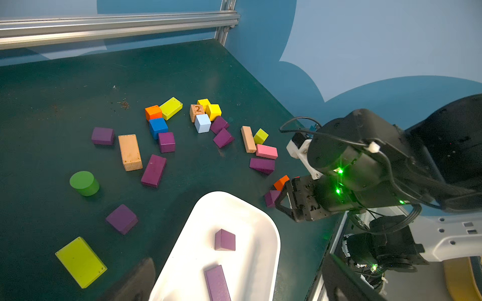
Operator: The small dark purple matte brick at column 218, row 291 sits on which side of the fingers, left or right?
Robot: Left.
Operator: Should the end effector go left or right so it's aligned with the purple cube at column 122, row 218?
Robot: Left.
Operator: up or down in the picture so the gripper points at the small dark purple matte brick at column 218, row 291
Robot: Down.
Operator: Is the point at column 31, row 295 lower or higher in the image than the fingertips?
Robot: Lower.
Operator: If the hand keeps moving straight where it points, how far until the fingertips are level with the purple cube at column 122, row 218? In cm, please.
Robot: 13.0 centimetres.
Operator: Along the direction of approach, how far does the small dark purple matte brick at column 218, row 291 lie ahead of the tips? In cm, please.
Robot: 9.2 centimetres.
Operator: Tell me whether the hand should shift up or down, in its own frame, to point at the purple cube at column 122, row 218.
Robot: Down.
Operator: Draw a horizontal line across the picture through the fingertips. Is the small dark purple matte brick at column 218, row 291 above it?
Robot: No.
